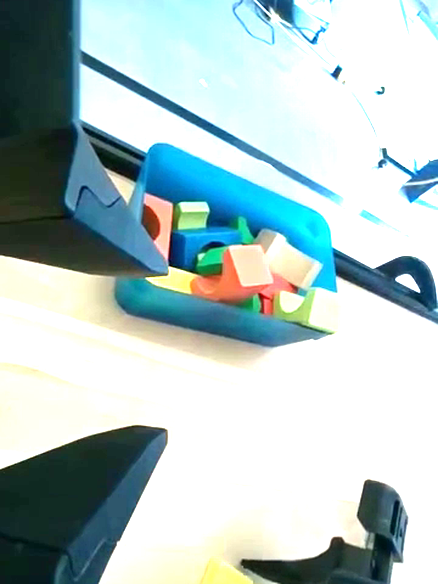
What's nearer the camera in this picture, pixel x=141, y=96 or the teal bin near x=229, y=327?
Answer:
teal bin near x=229, y=327
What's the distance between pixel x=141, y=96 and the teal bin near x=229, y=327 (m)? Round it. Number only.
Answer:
1.7
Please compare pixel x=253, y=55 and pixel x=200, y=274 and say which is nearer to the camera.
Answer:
pixel x=200, y=274
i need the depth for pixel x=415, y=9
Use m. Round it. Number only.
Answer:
4.0
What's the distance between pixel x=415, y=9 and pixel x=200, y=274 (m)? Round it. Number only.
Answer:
5.0
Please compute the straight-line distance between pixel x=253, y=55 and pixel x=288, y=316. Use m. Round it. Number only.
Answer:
2.4
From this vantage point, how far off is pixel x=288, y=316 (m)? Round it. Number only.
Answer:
0.3
